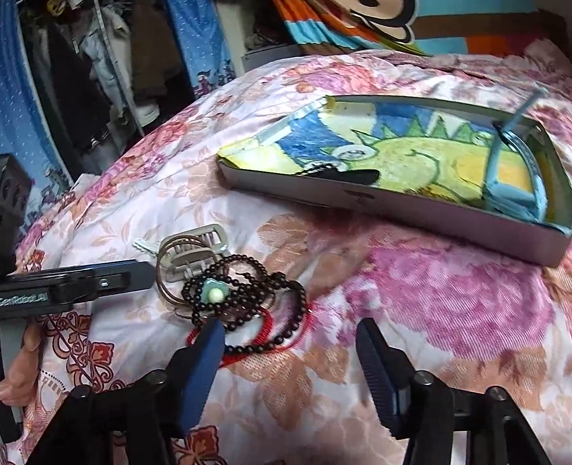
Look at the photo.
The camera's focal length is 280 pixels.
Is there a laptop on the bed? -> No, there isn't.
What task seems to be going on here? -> The grippers seem to be about to pick up jewelry from the bed, perhaps to put it in the tray.
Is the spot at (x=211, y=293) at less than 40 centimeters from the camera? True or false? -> true
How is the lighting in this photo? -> The scene is evenly lit and bright enough to see the items on the bed clearly.
